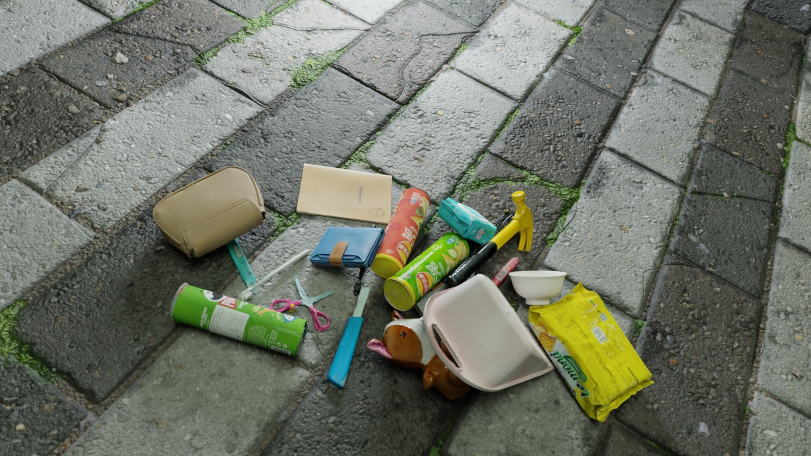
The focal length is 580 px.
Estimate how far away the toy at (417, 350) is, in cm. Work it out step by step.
Opposite edges: (385, 327), (470, 388)
Actual size across the view ~ 19.1 cm
Apparent size = sqrt((470 - 385)**2 + (388 - 327)**2) = 105 px
Depth = focal length * actual size / apparent size = 580 * 19.1 / 105 = 105.5 cm
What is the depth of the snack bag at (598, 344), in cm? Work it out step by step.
Opposite edges: (531, 305), (606, 418)
Actual size across the view ~ 26.7 cm
Apparent size = sqrt((606 - 531)**2 + (418 - 305)**2) = 136 px
Depth = focal length * actual size / apparent size = 580 * 26.7 / 136 = 113.9 cm
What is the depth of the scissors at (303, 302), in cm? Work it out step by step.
Opposite edges: (274, 300), (329, 326)
Actual size across the view ~ 11.7 cm
Apparent size = sqrt((329 - 274)**2 + (326 - 300)**2) = 61 px
Depth = focal length * actual size / apparent size = 580 * 11.7 / 61 = 111.2 cm
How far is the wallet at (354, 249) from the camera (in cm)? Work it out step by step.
Opposite edges: (310, 260), (384, 229)
Actual size across the view ~ 16.2 cm
Apparent size = sqrt((384 - 310)**2 + (260 - 229)**2) = 80 px
Depth = focal length * actual size / apparent size = 580 * 16.2 / 80 = 117.5 cm
